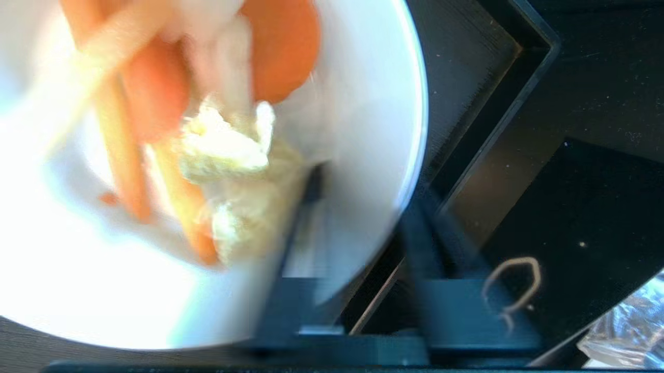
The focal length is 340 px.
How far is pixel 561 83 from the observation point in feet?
0.475

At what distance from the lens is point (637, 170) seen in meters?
0.180

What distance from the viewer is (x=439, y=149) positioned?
15.5 cm

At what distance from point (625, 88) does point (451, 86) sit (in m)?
0.087

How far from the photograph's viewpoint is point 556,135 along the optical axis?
15.6cm

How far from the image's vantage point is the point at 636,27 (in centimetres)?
14.3

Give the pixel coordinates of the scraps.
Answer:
(207,145)

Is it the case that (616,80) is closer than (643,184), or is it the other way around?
(616,80)

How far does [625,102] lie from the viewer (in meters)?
0.158

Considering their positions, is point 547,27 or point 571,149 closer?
point 547,27

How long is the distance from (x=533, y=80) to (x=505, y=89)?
0.011 meters

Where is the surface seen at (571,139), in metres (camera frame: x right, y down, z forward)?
(0.115, -0.024, 0.159)

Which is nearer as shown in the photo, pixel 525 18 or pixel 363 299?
pixel 525 18

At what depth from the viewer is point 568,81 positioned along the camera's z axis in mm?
145

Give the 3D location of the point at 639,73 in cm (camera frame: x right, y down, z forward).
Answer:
(14.1, -5.3, 15.3)

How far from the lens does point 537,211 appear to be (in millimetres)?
175

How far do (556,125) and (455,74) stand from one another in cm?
5.7

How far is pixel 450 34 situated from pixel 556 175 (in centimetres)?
9.1
